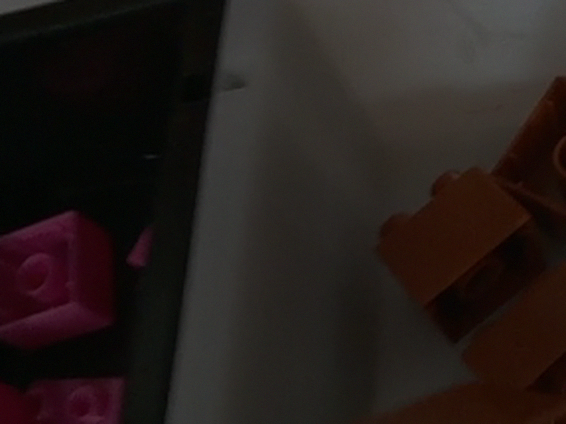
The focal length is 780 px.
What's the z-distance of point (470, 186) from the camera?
17.7 centimetres
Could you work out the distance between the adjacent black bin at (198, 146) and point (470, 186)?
6.3 centimetres
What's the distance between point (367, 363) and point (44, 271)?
10.6 centimetres
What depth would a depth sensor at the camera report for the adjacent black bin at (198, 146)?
15.7 centimetres
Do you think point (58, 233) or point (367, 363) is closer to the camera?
point (367, 363)
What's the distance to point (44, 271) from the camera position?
23.8 centimetres
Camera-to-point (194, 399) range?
13.3 centimetres
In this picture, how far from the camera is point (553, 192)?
18.3 centimetres
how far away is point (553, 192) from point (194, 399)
10.1 centimetres
